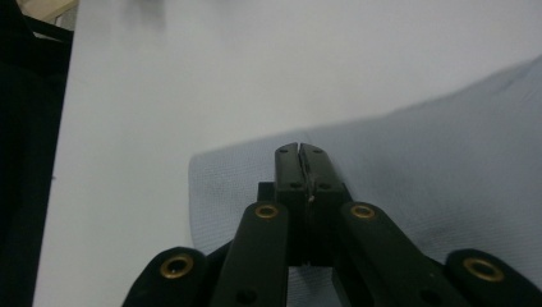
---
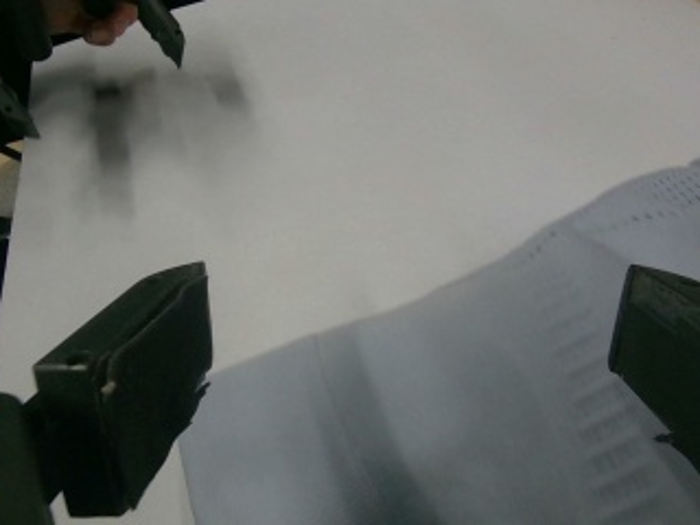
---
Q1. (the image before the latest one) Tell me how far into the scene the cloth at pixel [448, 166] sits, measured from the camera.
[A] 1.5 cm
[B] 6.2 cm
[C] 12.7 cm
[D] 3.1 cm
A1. [C] 12.7 cm

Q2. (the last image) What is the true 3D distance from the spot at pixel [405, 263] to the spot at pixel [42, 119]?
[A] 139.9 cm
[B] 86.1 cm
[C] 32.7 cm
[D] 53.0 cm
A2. [C] 32.7 cm

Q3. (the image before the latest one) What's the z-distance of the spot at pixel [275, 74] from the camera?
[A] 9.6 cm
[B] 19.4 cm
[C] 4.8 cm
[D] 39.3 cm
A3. [B] 19.4 cm

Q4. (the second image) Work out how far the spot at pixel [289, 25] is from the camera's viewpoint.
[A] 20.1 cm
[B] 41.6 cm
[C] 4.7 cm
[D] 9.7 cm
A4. [B] 41.6 cm

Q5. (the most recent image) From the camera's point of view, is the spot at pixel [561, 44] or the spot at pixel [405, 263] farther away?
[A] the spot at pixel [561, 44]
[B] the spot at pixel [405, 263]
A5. [A] the spot at pixel [561, 44]

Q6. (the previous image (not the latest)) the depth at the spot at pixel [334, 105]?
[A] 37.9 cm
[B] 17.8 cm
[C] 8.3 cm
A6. [B] 17.8 cm

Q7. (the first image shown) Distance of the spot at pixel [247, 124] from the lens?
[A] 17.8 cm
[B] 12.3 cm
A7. [A] 17.8 cm

